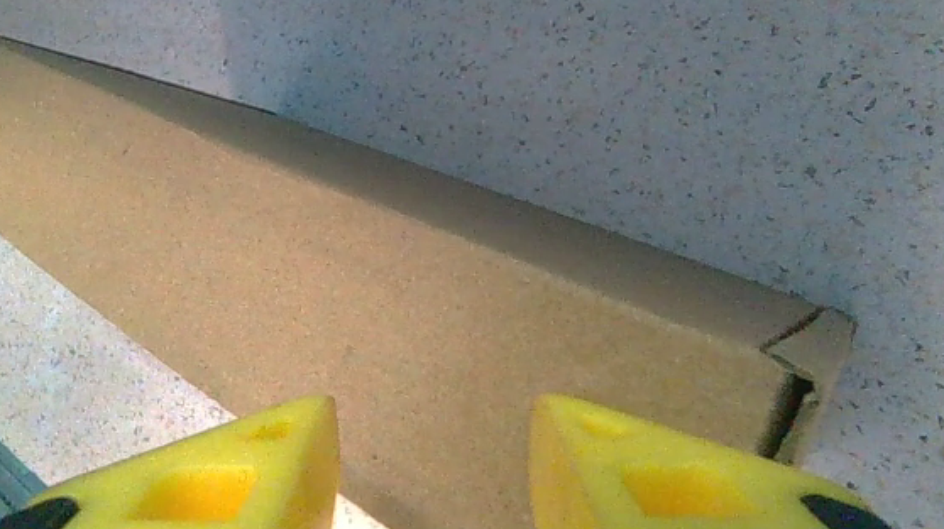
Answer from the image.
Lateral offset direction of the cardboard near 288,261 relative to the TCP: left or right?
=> I'm going with left.
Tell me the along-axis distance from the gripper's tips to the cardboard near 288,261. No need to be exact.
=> Around 4 centimeters forward.
